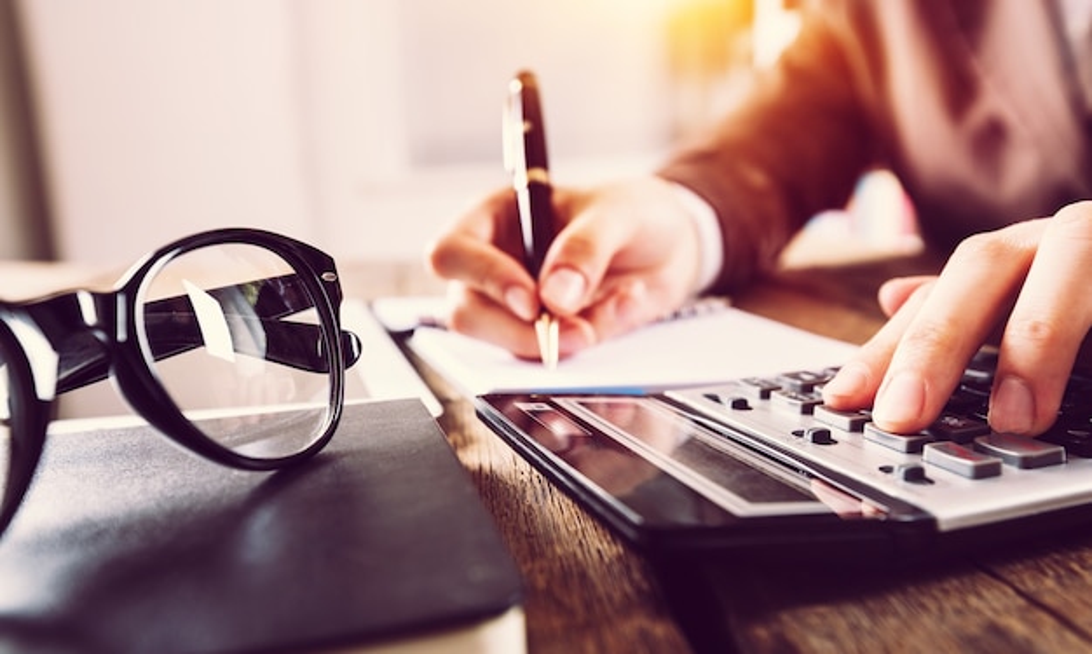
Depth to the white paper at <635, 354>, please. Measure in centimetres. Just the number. 37.4
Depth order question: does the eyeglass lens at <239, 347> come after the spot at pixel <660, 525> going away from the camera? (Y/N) Y
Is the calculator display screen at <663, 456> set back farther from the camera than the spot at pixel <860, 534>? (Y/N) Y
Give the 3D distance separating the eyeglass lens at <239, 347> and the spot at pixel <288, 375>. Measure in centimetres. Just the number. 1.3
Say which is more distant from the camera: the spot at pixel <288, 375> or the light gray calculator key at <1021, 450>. spot at pixel <288, 375>
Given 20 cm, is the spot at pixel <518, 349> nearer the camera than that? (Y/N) N
